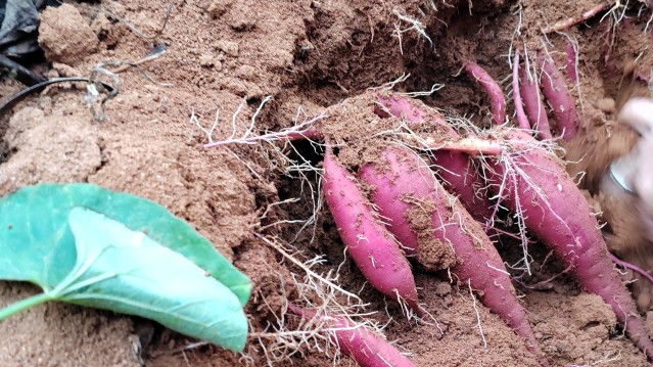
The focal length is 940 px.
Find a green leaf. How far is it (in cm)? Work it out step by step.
Pixel: (147, 281)
Endpoints: (76, 244), (245, 331)
Apparent span = √((245 − 76)² + (331 − 244)²) = 190 px
Actual span ≈ 9.2 cm
Distance from the camera = focal length × actual span ÷ apparent span = 940 × 9.2 ÷ 190 = 45.5 cm
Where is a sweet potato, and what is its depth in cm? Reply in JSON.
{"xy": [566, 225], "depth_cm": 60.8}
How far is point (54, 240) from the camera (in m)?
0.45
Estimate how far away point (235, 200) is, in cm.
52.8
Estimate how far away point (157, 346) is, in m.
0.48
